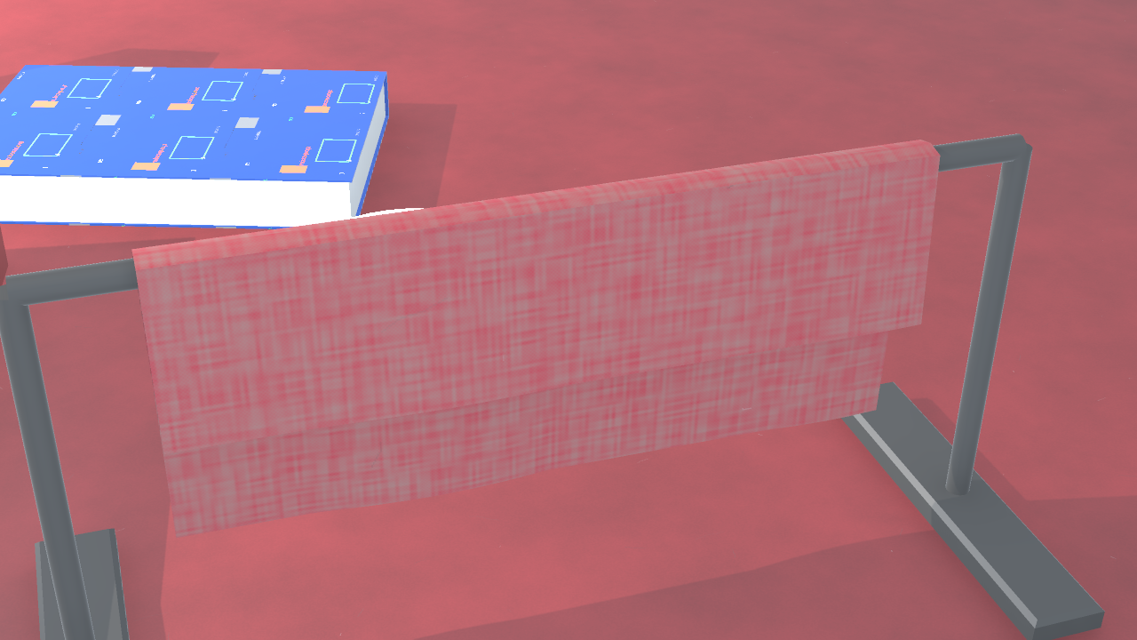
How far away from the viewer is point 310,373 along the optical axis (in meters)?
0.490

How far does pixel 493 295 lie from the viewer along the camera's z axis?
0.498 m

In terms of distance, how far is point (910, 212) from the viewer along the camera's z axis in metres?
0.536

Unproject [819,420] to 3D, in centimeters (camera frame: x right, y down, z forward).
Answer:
(9.8, 3.9, 59.8)

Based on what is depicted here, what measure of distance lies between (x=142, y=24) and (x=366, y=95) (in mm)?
270

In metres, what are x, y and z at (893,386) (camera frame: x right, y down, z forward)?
(0.146, 0.030, 0.691)

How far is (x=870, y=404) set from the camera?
60.3 centimetres

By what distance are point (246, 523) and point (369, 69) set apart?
21.61 inches

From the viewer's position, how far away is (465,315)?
0.498 meters

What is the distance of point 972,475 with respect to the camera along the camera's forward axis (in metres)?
0.635

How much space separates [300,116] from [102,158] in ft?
0.381

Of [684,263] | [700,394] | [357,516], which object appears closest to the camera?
[684,263]

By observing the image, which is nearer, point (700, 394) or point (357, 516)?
point (700, 394)

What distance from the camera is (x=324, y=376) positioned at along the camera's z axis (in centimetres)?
49.2

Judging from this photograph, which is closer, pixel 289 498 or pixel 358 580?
pixel 289 498

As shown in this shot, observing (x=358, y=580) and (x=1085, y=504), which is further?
(x=1085, y=504)

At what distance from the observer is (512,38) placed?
108.5 cm

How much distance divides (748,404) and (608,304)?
3.79 inches

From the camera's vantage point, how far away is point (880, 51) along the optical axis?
1073 mm

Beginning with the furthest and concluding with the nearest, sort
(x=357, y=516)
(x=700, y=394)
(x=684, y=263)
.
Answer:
(x=357, y=516) > (x=700, y=394) > (x=684, y=263)

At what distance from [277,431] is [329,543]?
126 millimetres

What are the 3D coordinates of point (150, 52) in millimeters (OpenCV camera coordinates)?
(-288, -184, 1056)

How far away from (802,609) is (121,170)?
454 mm
